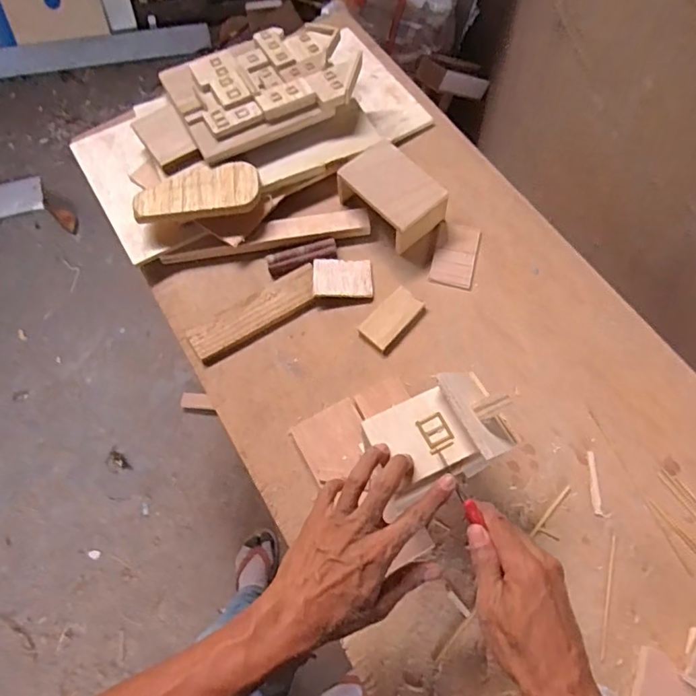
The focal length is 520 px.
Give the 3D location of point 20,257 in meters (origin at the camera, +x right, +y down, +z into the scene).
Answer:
(-1.121, -0.310, 1.784)

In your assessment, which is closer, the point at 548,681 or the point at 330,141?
the point at 548,681

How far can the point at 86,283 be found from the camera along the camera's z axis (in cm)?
170.6

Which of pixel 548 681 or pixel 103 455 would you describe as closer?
pixel 548 681

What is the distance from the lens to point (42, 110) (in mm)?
2065

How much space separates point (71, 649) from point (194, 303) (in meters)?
1.079

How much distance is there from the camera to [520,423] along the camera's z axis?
633mm

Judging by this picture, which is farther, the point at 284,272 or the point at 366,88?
the point at 366,88

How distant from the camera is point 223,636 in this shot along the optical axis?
0.384 m

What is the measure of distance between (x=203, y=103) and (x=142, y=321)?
3.160 ft

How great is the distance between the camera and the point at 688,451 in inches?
23.96

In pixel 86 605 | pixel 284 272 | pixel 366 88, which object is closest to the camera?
pixel 284 272

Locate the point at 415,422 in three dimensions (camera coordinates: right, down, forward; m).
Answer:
(0.063, 0.069, 0.483)

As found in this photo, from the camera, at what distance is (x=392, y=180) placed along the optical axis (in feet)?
2.352

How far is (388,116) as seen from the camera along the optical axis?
829 millimetres

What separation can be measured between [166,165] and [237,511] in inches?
36.85

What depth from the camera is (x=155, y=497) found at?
141.3 cm

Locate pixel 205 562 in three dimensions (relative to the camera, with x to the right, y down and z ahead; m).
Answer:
(-0.369, 0.556, 1.351)

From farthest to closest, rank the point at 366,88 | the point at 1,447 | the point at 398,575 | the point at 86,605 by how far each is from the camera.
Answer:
the point at 1,447, the point at 86,605, the point at 366,88, the point at 398,575

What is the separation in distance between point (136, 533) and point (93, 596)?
174 mm

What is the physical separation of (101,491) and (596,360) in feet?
4.163

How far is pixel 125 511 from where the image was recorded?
1.388m

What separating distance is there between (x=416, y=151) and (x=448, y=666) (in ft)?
2.280
